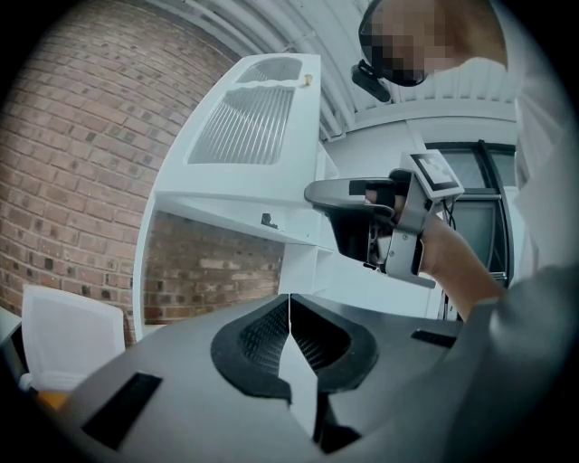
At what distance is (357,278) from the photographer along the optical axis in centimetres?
104.5

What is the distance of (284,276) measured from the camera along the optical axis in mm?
824

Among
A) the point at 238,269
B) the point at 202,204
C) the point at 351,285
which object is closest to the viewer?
the point at 202,204

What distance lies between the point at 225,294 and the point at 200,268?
20.3 centimetres

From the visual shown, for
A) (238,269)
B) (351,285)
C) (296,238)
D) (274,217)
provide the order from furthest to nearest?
(351,285) > (274,217) > (238,269) > (296,238)

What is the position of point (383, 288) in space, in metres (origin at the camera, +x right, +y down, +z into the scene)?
(0.754, 0.483, 0.908)

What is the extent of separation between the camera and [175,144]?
0.703 ft

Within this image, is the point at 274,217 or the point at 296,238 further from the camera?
the point at 274,217

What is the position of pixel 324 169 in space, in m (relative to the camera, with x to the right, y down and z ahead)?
(0.229, -0.377, 0.817)

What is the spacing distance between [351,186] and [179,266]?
2.132 ft

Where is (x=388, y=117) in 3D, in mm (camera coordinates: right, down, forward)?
(1109, -1238, 1052)

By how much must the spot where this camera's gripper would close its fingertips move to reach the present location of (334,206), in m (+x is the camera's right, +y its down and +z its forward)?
(0.047, -0.080, 0.049)

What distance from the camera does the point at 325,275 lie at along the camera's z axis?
89.8 cm

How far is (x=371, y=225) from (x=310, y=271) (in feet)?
2.002

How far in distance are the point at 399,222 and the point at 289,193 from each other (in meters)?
0.133

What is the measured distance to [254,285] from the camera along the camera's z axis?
2.580 ft

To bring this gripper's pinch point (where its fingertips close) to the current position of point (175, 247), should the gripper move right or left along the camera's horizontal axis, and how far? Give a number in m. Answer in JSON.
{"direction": "left", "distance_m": 0.465}

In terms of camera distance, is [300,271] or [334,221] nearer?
[334,221]

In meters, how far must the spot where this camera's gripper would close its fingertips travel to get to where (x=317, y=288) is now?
0.736

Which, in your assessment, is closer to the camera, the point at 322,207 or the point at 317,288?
the point at 322,207

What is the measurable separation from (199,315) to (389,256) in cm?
75.9

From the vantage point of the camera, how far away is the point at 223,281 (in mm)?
629

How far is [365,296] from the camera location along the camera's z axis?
97.0cm

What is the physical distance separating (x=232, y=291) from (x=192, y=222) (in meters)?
0.413

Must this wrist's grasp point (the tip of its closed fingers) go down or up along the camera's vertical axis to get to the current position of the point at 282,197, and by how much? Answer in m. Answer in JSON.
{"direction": "up", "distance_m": 0.095}

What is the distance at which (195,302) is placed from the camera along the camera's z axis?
51.0 cm

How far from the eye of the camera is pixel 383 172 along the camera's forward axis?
113.1 cm
